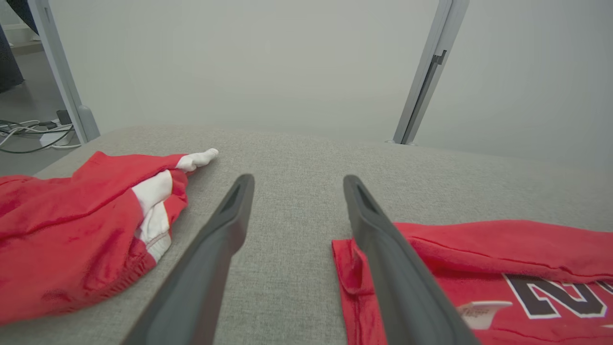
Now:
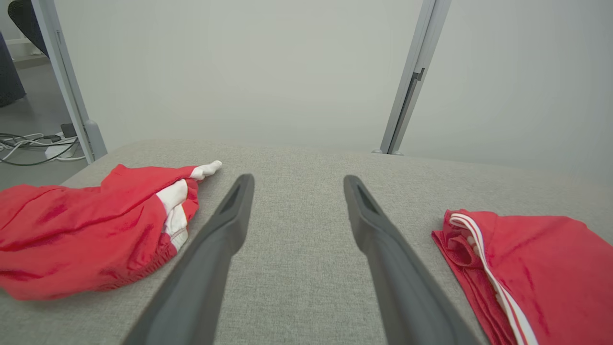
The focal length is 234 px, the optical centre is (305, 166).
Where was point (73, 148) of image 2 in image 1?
[69, 135]
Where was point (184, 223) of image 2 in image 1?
[165, 226]
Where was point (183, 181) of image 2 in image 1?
[167, 172]
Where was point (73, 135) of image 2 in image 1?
[69, 122]
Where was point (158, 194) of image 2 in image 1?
[134, 189]
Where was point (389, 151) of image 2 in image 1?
[403, 141]
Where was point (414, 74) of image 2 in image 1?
[435, 57]
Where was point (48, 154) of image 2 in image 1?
[43, 141]
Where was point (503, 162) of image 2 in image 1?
[525, 156]
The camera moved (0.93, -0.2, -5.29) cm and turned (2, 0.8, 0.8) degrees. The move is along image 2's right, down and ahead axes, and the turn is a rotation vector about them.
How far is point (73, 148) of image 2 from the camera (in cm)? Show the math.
In image 1: (69, 135)
Lens distortion: too large to triangulate
Depth by eye ≈ 102.5 cm
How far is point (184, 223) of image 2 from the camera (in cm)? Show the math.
In image 1: (165, 226)
Lens distortion: small
With the camera's turn undone = (165, 226) rotated by (-2, -0.8, -0.8) degrees = (160, 237)
Shift in x = 160 − 184 = -24 px
Pixels from centre = 160 − 305 = -145 px
Depth = (focal length × move right − pixels from centre × move ahead) / shift = (234 × 0.93 − (-145) × (-5.29)) / (-24) = (217.62 − 767.05) / (-24) = -549.43 / (-24) = 22.9 cm
